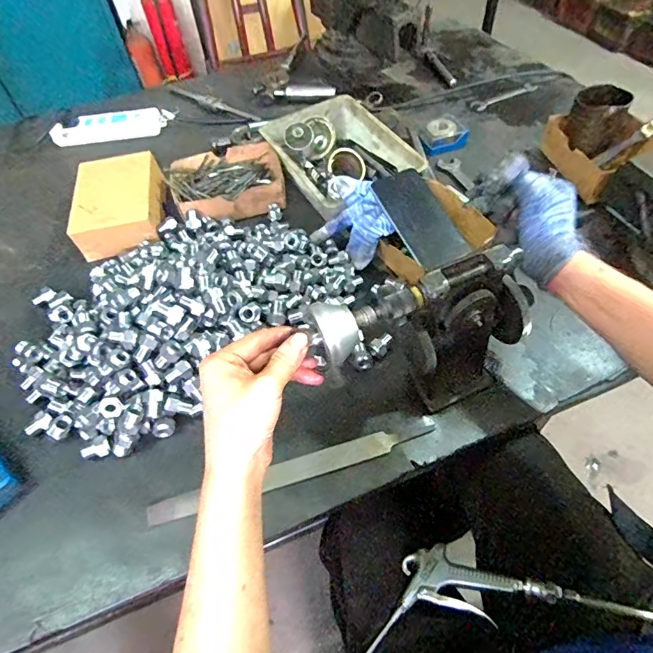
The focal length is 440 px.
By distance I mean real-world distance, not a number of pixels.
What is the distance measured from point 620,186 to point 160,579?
2.376 ft

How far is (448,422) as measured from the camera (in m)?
0.483

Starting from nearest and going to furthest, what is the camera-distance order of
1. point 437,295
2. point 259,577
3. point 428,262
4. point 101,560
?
point 259,577
point 437,295
point 101,560
point 428,262

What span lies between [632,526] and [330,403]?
370 millimetres

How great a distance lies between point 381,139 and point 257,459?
592 mm

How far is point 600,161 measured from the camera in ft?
2.175

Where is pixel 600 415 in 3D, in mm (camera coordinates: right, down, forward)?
(659, 214, 1066)

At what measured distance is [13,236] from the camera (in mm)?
728

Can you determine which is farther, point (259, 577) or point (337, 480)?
point (337, 480)

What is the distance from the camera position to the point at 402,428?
1.594ft

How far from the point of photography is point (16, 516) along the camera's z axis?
439 millimetres

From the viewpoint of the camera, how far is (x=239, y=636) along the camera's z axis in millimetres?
260

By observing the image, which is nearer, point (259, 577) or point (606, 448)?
point (259, 577)

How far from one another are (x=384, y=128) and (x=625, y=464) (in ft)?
3.013

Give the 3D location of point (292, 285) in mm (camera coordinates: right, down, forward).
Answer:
(-43, -52, 562)

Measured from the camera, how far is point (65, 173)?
812 mm

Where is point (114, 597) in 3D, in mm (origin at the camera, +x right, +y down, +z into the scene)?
(-194, 249, 406)

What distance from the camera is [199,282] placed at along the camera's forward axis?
1.675 feet

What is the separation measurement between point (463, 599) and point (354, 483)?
18.5 cm

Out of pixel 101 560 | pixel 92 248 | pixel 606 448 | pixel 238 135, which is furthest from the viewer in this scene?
pixel 606 448

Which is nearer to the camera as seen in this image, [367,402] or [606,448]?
[367,402]

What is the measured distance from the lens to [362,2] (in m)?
0.881

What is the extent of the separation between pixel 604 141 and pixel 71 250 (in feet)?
2.729
